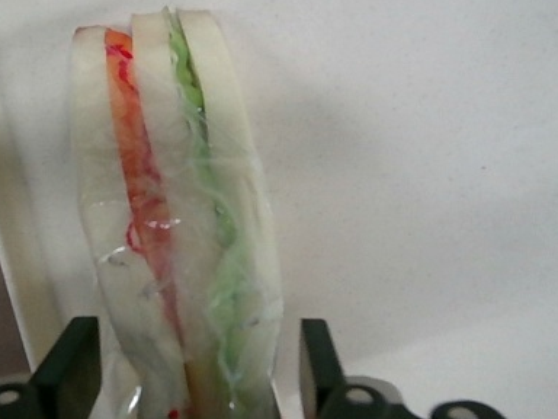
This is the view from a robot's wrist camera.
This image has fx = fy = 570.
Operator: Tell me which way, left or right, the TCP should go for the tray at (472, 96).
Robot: Right
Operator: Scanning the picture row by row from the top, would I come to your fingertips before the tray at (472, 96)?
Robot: No
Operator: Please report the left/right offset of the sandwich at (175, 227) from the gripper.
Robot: Left: 0.6 cm
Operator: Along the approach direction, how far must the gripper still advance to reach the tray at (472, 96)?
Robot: 4.3 cm
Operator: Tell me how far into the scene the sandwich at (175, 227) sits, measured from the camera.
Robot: 14.9 cm
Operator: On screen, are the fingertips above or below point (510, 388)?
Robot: Above
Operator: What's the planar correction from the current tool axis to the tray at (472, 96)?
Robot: Right: 9.2 cm / up: 6.9 cm
